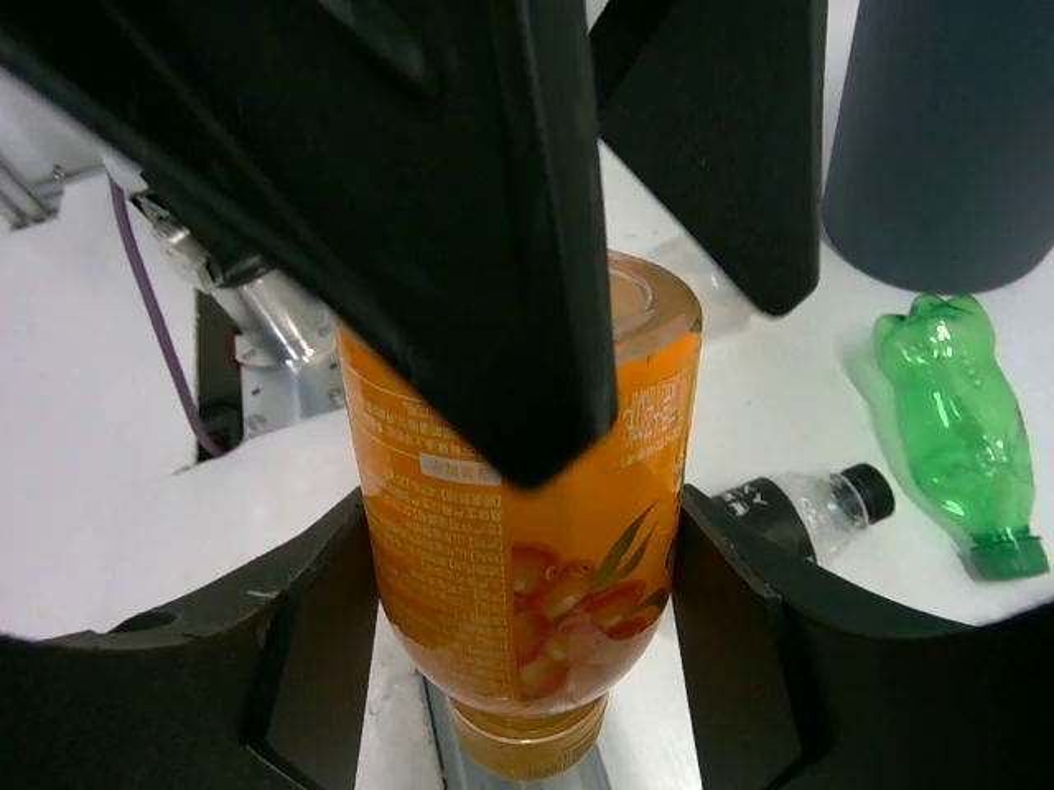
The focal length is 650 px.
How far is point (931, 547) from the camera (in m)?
0.35
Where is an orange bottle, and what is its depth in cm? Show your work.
Location: (524, 596)
Opposite edges: (374, 551), (679, 498)
Size in the image = sqrt((679 - 374)^2 + (551 - 498)^2) = 310 px
Actual size ≈ 5.5 cm
Distance = focal length * actual size / size in the image = 650 * 5.5 / 310 = 11.5 cm
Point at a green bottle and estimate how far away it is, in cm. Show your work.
Location: (960, 420)
Opposite edges: (921, 295), (1007, 579)
Size in the image = sqrt((1007 - 921)^2 + (579 - 295)^2) = 297 px
Actual size ≈ 16.1 cm
Distance = focal length * actual size / size in the image = 650 * 16.1 / 297 = 35.2 cm
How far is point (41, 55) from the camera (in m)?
0.06
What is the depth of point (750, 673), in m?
0.09
